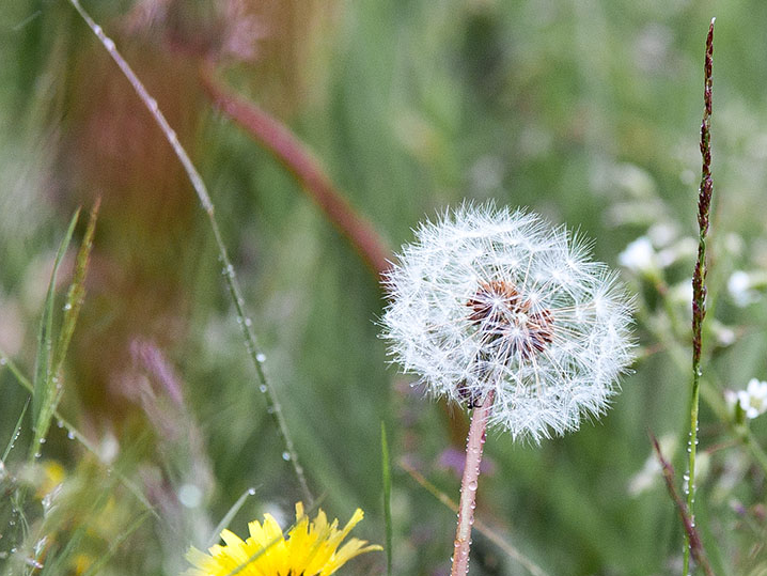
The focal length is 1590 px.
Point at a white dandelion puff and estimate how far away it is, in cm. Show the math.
Position in the image: (509, 320)
Opposite edges: (400, 253), (615, 385)
Span in the image = √((615 - 400)² + (385 - 253)²) = 252 px
Physical span ≈ 4.6 cm
Distance from the camera = focal length · physical span / span in the image = 1590 · 4.6 / 252 = 29.0 cm
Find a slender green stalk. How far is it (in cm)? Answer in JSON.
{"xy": [699, 323], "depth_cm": 26.2}
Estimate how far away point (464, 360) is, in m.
0.277
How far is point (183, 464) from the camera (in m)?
0.366
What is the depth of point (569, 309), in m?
0.288
